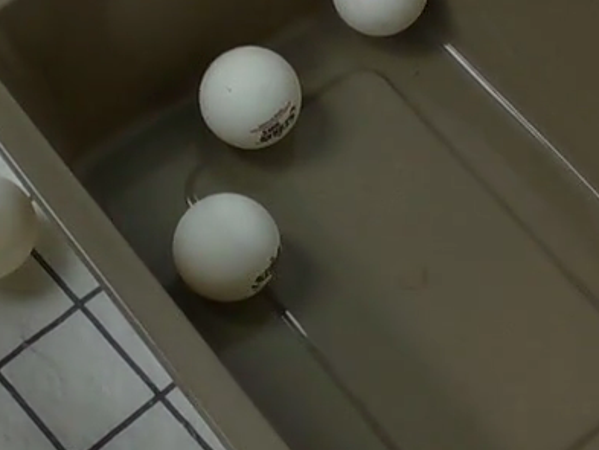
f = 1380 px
- Depth estimate for the table tennis balls at column 250, row 96, please.
Options: 532 mm | 255 mm
- 532 mm
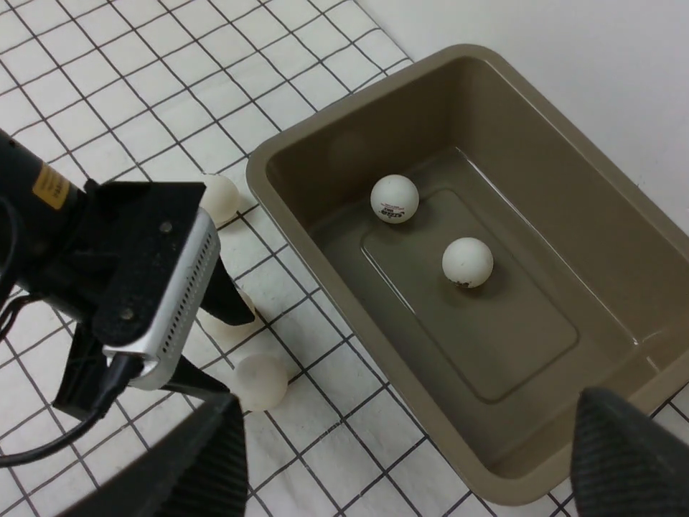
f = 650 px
- Depth estimate for the logo ball at column 394, row 198, please.
Options: 528 mm | 242 mm
- 528 mm
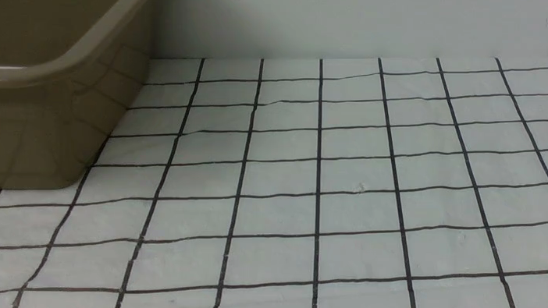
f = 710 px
- Depth estimate for the box at column 5, row 127, please.
Options: 228 mm | 418 mm | 769 mm | 124 mm
- 418 mm
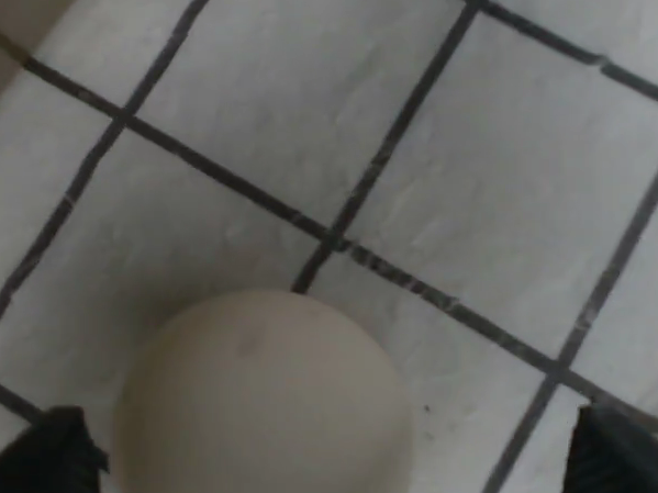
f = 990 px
- Depth estimate for pixel column 269, row 12, please.
Options: 771 mm | 168 mm | 360 mm
- 168 mm
